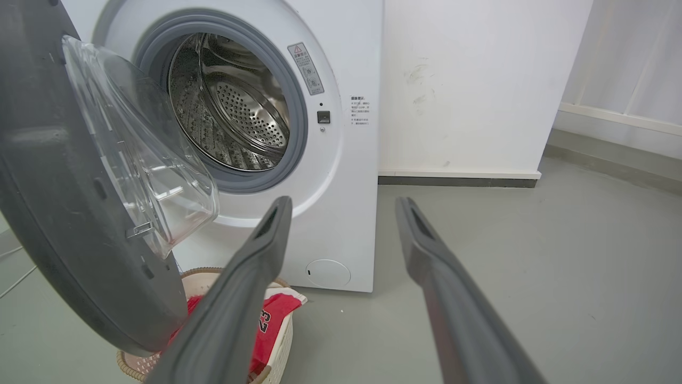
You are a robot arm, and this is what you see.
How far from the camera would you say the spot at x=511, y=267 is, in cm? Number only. 76
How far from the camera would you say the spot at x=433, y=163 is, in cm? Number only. 110
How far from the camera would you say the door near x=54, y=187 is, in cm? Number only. 15
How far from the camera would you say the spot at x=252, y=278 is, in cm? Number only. 8
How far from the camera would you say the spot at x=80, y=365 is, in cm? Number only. 57
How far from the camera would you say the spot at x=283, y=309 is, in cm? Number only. 50
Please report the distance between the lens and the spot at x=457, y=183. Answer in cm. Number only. 113
